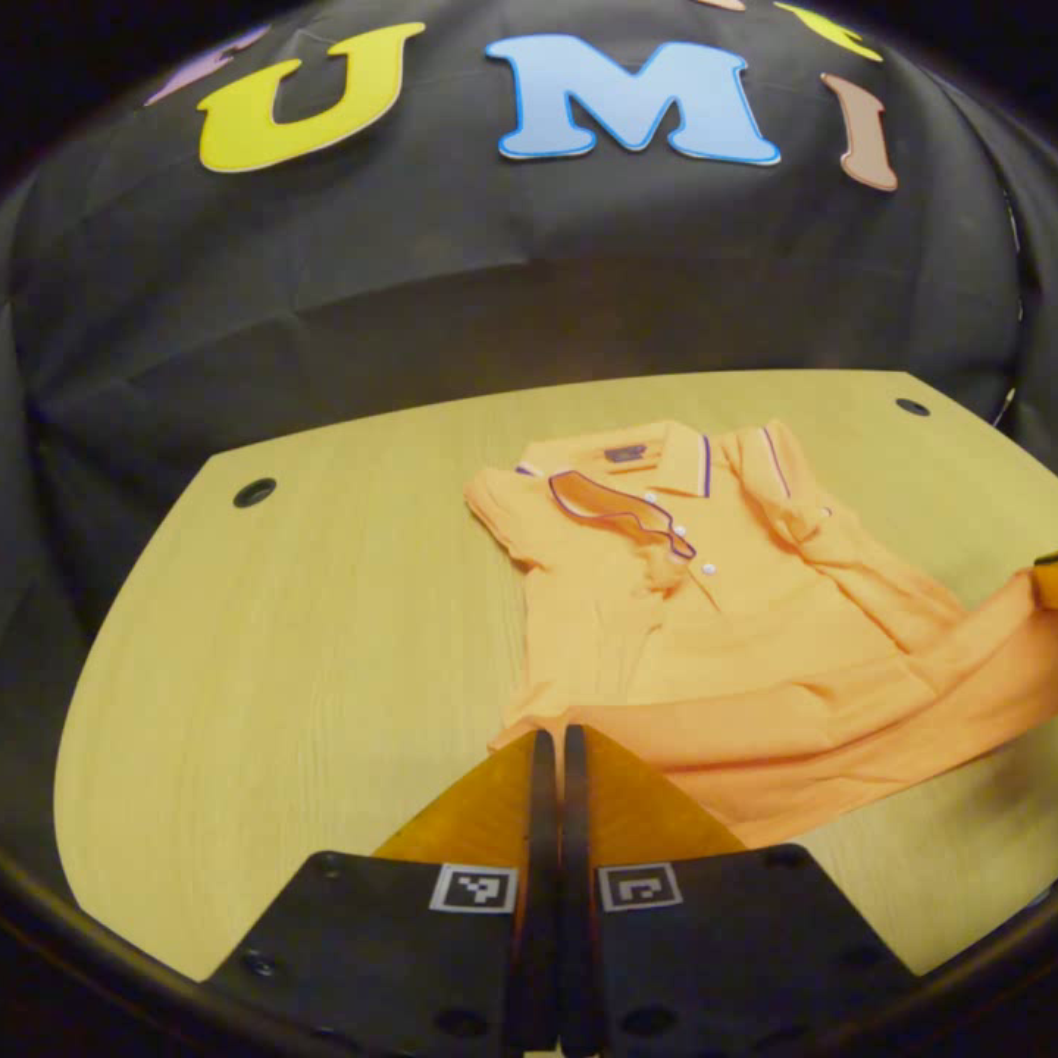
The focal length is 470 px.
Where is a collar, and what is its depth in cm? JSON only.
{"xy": [657, 453], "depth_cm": 44.2}
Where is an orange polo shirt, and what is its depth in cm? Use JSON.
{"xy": [742, 641], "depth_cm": 27.2}
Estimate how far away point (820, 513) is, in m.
0.317
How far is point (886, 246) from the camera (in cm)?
48.0
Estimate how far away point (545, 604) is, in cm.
30.1
